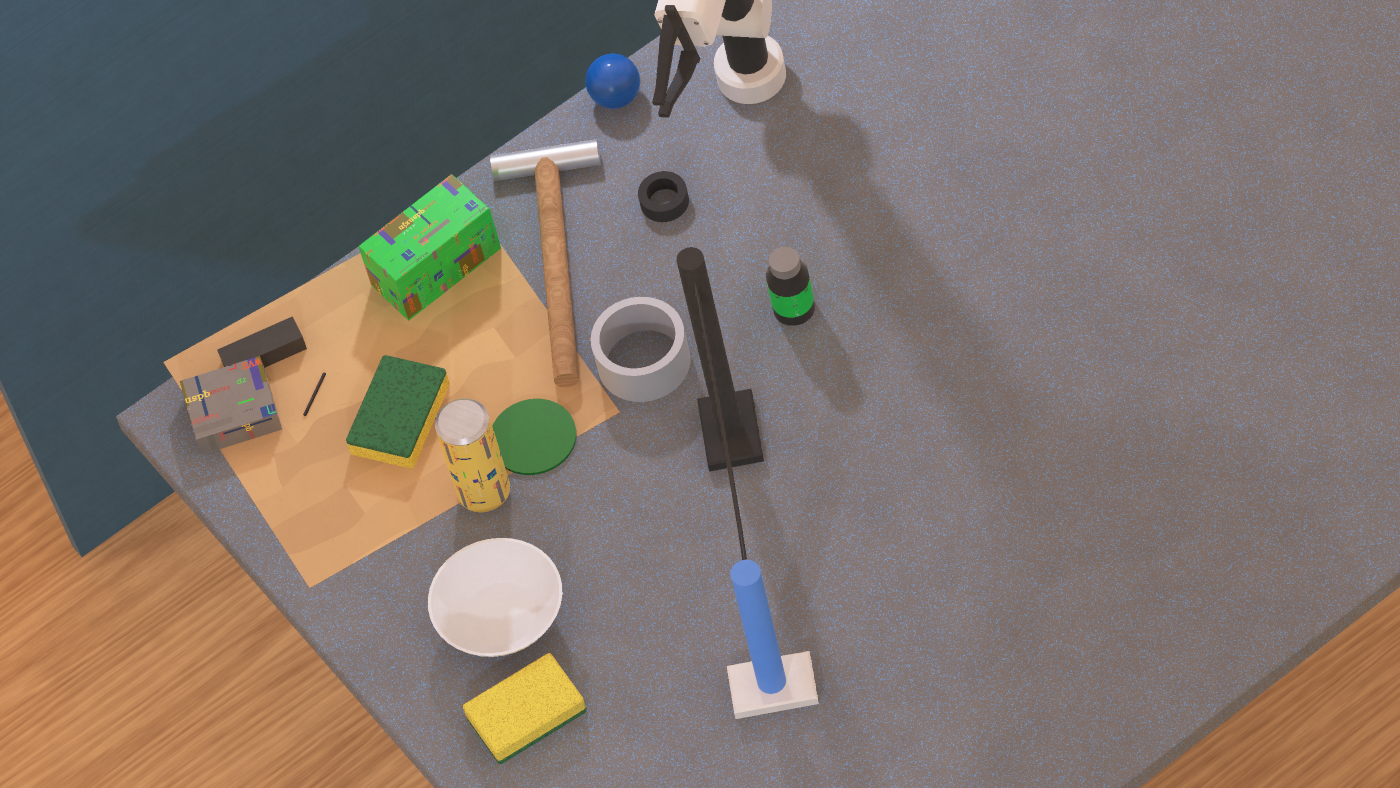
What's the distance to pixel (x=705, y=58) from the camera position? around 514 cm
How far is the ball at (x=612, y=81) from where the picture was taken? around 508 cm
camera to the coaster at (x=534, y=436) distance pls around 491 cm
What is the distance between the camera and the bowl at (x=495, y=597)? around 482 cm
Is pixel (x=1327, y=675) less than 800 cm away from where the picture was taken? yes
